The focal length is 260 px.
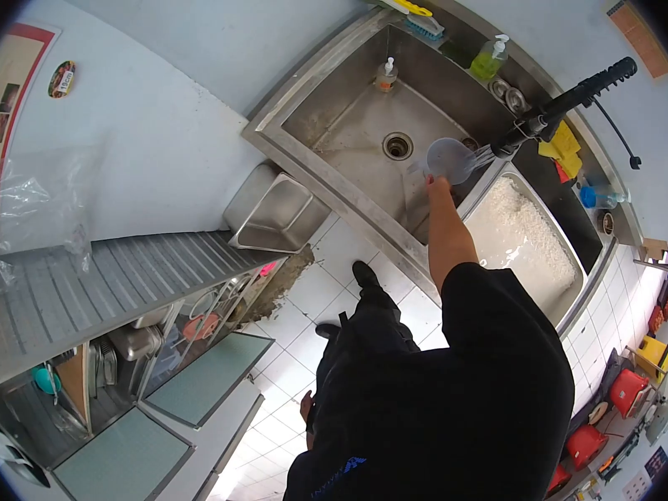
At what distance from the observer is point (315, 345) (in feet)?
5.054

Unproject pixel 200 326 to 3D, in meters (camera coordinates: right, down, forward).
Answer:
(-0.541, 0.306, 0.905)

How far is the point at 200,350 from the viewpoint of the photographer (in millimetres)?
1182

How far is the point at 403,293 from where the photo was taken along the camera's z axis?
145.2cm

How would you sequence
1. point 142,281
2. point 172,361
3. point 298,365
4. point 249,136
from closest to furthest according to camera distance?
1. point 142,281
2. point 249,136
3. point 172,361
4. point 298,365

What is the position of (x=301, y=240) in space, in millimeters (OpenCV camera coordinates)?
(-171, -51, 1356)

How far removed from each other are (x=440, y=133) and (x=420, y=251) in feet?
1.795

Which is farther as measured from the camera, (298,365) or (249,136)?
(298,365)

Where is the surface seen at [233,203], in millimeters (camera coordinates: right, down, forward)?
(-362, -172, 870)

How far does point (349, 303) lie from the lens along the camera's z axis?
1.523 m

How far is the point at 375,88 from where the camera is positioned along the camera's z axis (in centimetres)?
85.4

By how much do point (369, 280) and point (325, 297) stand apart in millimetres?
294

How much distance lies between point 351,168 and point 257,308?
3.626 feet

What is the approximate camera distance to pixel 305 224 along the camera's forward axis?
1358 mm

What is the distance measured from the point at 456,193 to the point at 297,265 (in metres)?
1.057

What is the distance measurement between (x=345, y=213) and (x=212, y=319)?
3.087 ft

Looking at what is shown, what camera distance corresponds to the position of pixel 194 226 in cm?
80.7

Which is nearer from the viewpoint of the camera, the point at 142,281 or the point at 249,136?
the point at 142,281

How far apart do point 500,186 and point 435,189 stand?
22.5 centimetres

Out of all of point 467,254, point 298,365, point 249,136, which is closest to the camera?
point 467,254

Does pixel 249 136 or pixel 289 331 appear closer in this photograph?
pixel 249 136

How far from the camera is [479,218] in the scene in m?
0.672

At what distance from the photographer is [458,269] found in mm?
354
